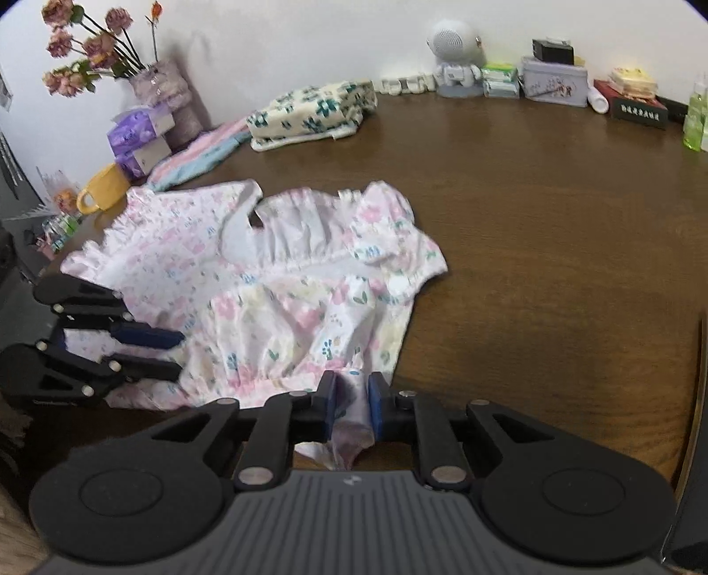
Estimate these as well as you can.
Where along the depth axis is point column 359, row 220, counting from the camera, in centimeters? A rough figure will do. approx. 23 centimeters
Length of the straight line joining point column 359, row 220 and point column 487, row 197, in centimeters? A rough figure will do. approx. 11 centimeters
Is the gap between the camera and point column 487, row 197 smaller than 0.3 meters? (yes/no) yes
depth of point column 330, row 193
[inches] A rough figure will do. approx. 12 inches
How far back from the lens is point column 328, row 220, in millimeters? approx. 241 millimeters
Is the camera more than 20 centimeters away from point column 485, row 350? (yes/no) no
